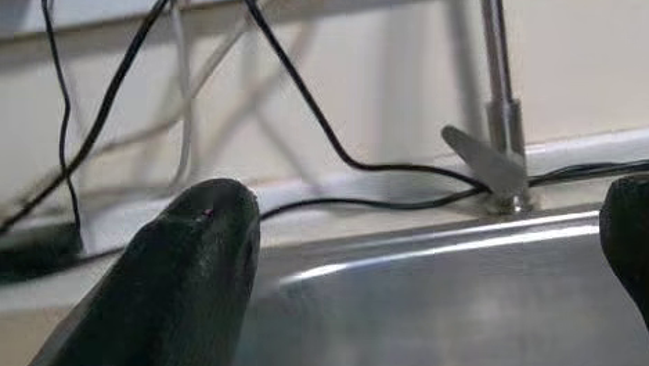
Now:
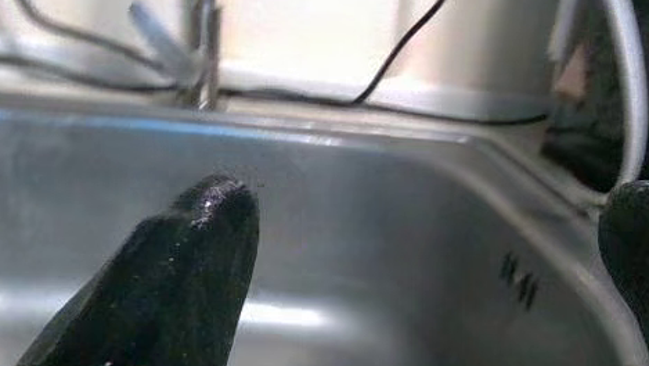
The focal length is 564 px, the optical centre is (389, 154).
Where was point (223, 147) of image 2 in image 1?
[562, 253]
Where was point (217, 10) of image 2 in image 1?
[516, 102]
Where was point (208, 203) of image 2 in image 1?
on the gripper
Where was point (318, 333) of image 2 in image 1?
out of view
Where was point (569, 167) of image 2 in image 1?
out of view
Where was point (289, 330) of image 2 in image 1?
out of view
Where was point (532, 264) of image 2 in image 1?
out of view
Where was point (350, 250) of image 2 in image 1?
out of view
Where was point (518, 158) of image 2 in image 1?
out of view
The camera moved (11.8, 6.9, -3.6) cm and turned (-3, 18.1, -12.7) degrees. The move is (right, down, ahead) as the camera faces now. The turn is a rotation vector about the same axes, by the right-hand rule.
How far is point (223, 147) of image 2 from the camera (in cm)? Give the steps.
In image 1: (562, 253)
Lens distortion: small
Without the rotation = (562, 253) rotated by (3, -18.1, 12.7) degrees = (358, 234)
Shift in x = 358 - 223 = 135 px
Pixels from centre = 358 - 389 = -31 px
Depth = (focal length × move right - pixels from centre × move ahead) / shift = (564 × 11.8 - (-31) × (-3.6)) / 135 = (6655.2 - 111.6) / 135 = 6543.6 / 135 = 48.5 cm
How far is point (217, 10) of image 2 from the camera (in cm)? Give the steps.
In image 1: (516, 102)
Lens distortion: small
Without the rotation = (516, 102) rotated by (3, -18.1, 12.7) degrees = (349, 83)
Shift in x = 349 - 217 = 132 px
Pixels from centre = 349 - 389 = -40 px
Depth = (focal length × move right - pixels from centre × move ahead) / shift = (564 × 11.8 - (-40) × (-3.6)) / 132 = (6655.2 - 144) / 132 = 6511.2 / 132 = 49.3 cm
